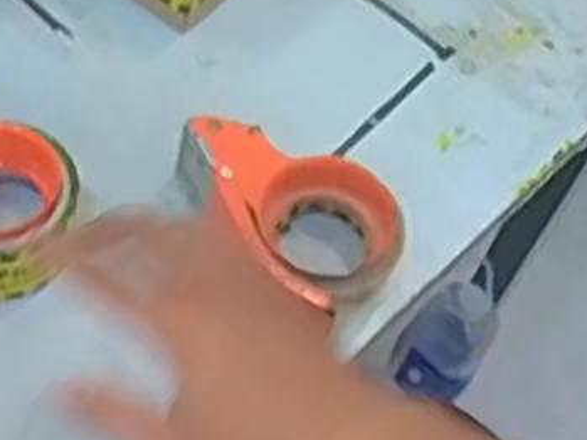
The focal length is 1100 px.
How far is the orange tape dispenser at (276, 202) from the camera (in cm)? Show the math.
Endpoints: (194, 115), (378, 288)
Actual span ~ 14.8 cm
Span in the image = sqrt((378 - 194)**2 + (288 - 115)**2) = 253 px
Depth = focal length * actual span / span in the image = 1100 * 14.8 / 253 = 64.3 cm
